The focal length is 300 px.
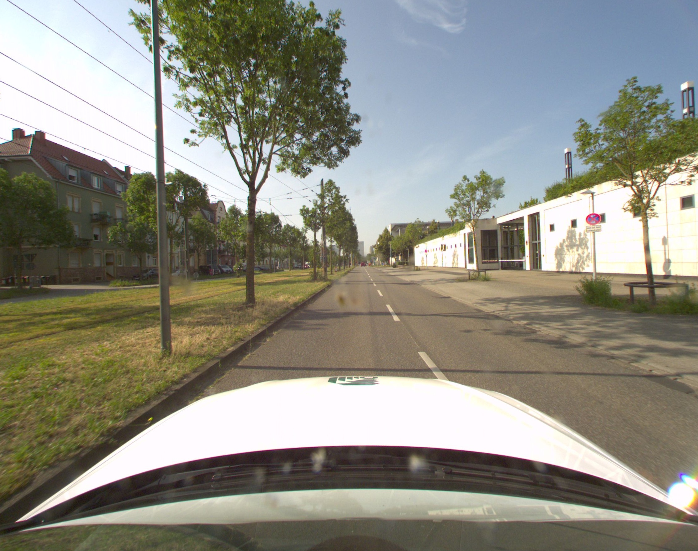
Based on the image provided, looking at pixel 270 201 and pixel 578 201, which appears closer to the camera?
pixel 578 201

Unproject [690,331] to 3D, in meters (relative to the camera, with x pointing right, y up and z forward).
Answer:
(6.44, -1.03, 5.78)

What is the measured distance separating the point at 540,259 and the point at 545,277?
7793 mm

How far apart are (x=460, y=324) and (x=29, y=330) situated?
9937mm

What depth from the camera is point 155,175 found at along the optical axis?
4.45 metres

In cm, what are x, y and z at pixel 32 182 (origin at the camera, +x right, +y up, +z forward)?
(-2561, 747, 2428)

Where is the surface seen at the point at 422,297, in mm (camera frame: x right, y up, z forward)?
(3040, -894, 12640)

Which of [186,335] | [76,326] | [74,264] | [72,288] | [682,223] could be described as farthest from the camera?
[74,264]

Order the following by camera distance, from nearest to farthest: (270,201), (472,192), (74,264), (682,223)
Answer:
(682,223)
(472,192)
(270,201)
(74,264)

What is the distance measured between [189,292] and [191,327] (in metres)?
11.0

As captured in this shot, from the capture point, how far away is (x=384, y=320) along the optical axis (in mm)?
7919

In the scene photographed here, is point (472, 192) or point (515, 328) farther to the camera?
point (472, 192)

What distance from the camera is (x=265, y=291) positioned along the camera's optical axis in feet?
47.9

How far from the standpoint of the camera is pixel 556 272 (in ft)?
71.2

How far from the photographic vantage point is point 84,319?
826 cm

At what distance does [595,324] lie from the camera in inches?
266

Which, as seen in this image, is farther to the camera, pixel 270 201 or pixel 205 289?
pixel 270 201

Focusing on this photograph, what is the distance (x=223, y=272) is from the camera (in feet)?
170

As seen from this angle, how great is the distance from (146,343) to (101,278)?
4670 centimetres

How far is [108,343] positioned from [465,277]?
73.2ft

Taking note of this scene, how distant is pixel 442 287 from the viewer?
17.0 m

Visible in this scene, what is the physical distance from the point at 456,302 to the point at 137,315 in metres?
10.4

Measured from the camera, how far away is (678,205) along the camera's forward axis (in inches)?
553
